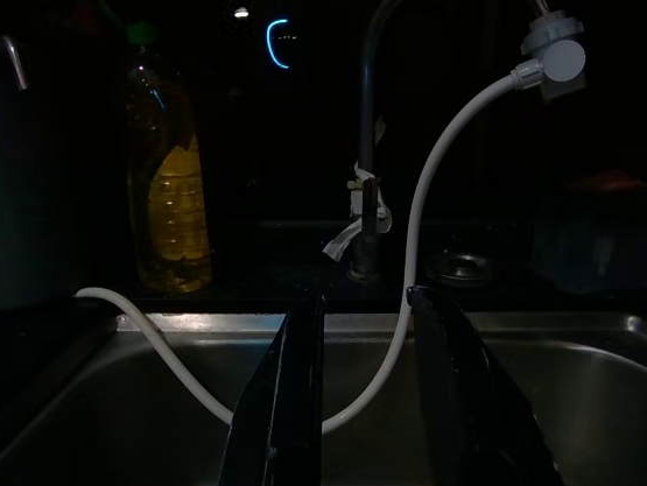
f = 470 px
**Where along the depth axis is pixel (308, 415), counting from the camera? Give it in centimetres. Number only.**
6.9

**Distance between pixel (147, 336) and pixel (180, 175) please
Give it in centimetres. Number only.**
16.1

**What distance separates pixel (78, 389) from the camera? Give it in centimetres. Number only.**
40.9

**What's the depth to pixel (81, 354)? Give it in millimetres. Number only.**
436

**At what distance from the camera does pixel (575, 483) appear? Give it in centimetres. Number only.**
45.0

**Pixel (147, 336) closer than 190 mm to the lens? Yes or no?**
No

